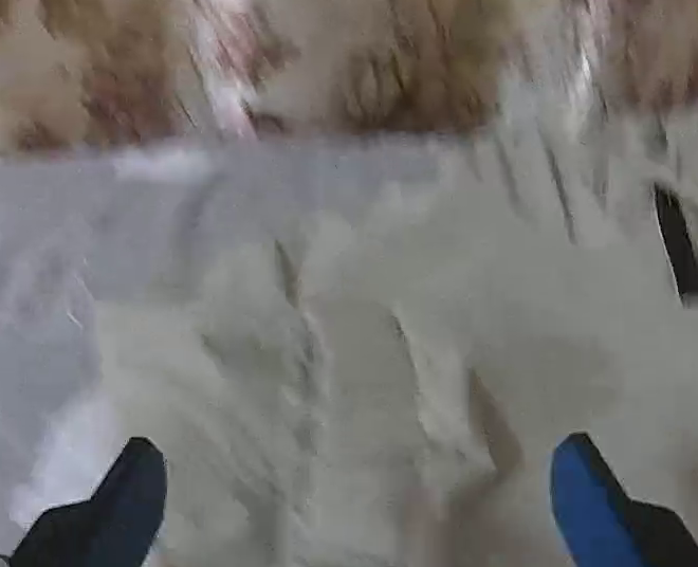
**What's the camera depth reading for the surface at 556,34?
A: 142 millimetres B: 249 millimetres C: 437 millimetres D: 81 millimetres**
C

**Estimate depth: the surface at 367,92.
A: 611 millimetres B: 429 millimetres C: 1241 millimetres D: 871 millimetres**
B

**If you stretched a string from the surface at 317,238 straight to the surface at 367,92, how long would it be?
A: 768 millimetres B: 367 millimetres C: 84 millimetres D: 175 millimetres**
D

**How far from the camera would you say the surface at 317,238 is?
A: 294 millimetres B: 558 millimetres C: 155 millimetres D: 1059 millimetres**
A

